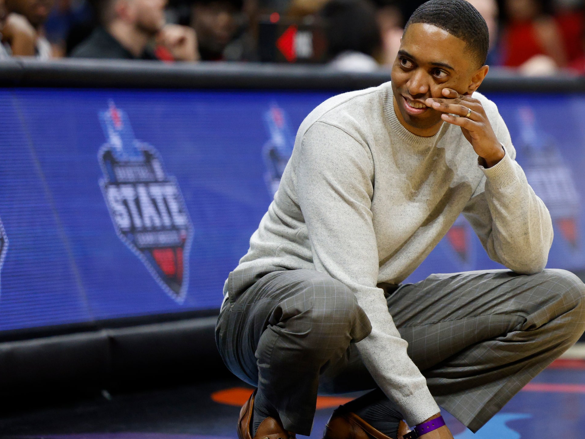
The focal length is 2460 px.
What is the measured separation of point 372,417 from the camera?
7.32 m

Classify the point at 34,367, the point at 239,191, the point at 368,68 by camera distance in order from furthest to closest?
the point at 368,68 > the point at 239,191 > the point at 34,367

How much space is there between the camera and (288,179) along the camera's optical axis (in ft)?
23.5

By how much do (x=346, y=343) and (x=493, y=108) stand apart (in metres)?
1.21

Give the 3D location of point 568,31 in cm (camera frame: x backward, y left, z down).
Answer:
(-2669, -300, -204)

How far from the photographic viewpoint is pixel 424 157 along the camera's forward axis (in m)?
7.12

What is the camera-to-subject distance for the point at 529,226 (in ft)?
23.3

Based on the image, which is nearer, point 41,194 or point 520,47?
point 41,194

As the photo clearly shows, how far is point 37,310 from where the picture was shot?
970cm

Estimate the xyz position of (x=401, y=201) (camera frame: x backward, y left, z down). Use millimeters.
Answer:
(-7085, -313, -53)

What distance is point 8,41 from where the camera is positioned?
13.4 metres

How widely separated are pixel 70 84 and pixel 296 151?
145 inches

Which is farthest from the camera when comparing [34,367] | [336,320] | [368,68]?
[368,68]

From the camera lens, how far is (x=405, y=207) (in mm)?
7104

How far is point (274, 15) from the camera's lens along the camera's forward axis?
13.5 meters

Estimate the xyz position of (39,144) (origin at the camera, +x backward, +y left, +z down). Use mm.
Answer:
(-10213, 1049, -310)

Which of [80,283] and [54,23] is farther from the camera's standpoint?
[54,23]

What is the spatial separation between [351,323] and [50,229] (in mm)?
3759

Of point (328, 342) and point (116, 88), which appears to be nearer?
point (328, 342)

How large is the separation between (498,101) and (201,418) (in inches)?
208

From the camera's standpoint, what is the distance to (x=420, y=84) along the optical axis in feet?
22.3

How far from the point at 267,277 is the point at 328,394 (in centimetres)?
66

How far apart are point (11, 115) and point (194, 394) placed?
150cm
